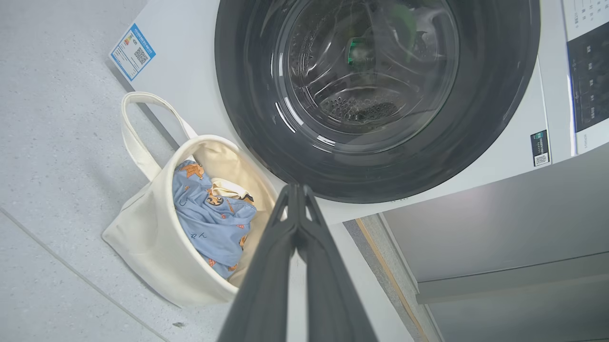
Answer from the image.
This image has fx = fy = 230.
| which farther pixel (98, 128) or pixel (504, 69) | Pixel (98, 128) |
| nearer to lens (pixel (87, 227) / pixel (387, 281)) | Pixel (87, 227) |
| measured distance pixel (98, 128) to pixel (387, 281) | 178.6 cm |
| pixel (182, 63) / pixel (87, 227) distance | 34.3 cm |
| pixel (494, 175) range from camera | 41.4 cm |
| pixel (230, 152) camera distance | 48.9 cm |
